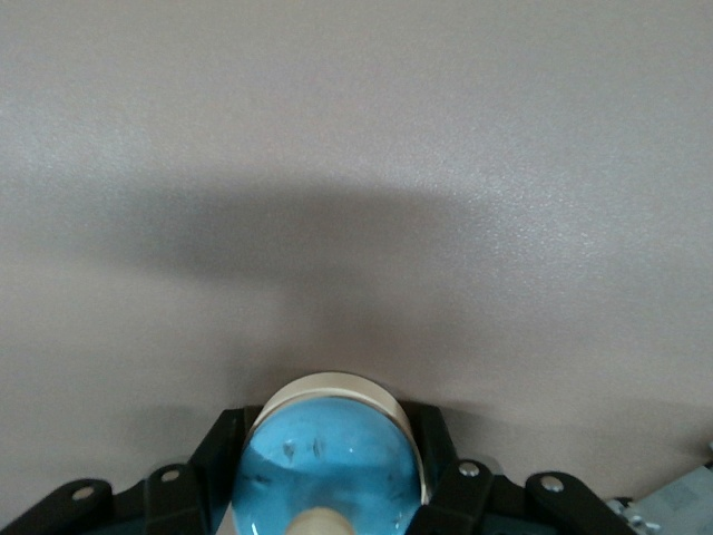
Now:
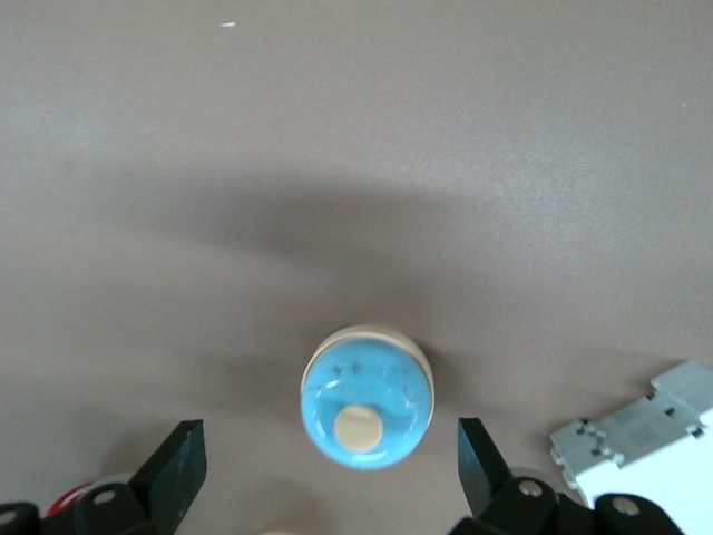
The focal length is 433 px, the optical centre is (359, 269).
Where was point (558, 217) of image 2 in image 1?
[578, 224]
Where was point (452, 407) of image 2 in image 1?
hidden
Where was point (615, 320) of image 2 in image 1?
[659, 361]
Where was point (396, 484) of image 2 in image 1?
out of view
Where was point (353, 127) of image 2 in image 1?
[295, 105]
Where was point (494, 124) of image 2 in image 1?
[487, 97]
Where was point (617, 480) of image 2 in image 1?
out of view
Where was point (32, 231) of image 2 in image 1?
out of view
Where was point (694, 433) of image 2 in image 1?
out of view
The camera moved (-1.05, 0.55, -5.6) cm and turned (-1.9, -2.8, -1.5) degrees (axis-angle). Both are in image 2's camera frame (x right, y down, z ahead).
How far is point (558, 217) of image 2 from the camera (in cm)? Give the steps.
Same point in image 1: (578, 224)
Lens distortion: small
With the camera's turn undone = (578, 224) rotated by (1.9, 2.8, 1.5) degrees = (608, 214)
Parallax in x = 608 - 558 = 50 px
Pixels from centre = 608 - 359 = 249 px
Depth = (focal length * move right - pixels from centre * move ahead) / parallax = (433 * (-1.05) - 249 * (-5.6)) / 50 = (-454.65 - (-1394.4)) / 50 = 939.75 / 50 = 18.8 cm
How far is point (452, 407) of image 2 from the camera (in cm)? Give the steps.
Same point in image 1: hidden, so can't triangulate
Depth ~ 21.0 cm
